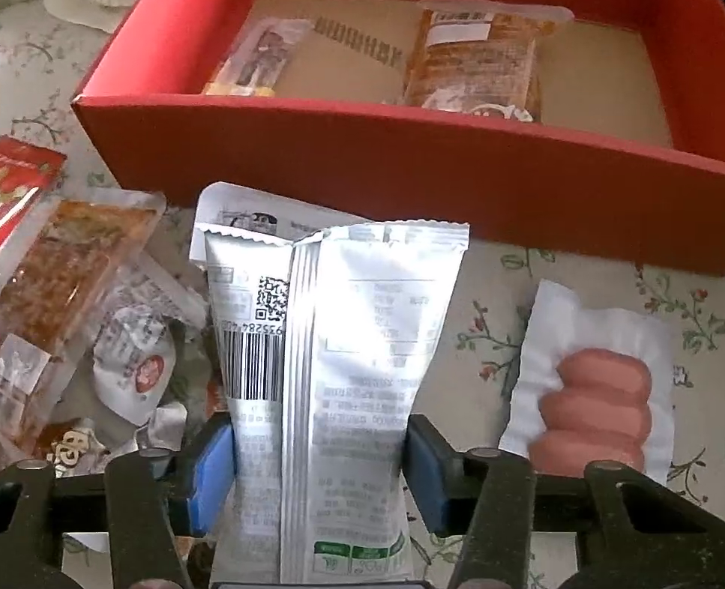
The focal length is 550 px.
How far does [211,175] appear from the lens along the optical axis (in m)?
0.223

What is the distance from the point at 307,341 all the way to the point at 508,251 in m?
0.147

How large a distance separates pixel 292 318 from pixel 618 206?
5.68 inches

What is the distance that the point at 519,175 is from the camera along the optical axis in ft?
0.635

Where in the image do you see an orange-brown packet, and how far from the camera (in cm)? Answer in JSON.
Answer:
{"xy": [474, 63], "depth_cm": 25.5}

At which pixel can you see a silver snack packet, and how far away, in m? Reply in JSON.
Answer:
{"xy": [325, 361], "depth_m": 0.118}

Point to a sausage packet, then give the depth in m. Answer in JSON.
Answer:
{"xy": [594, 384], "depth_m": 0.205}

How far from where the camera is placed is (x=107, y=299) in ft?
0.655

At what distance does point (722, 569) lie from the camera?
5.5cm

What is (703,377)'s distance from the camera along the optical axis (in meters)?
0.213

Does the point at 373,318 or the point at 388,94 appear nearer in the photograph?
the point at 373,318

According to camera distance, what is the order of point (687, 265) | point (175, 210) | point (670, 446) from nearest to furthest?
point (670, 446) < point (687, 265) < point (175, 210)

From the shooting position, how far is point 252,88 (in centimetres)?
26.7

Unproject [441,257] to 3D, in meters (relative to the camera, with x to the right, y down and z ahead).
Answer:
(0.016, -0.007, 0.111)

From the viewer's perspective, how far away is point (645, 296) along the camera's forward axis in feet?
0.752

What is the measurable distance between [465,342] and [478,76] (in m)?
0.126

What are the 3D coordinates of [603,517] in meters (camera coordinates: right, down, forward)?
(0.036, 0.032, 0.073)

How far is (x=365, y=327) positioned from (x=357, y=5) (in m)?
0.264

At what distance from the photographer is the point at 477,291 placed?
23.3 cm

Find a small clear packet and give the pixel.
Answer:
(262,55)

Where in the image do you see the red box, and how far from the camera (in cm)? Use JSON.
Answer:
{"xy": [444, 183], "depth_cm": 20.6}

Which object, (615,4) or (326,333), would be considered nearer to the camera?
(326,333)
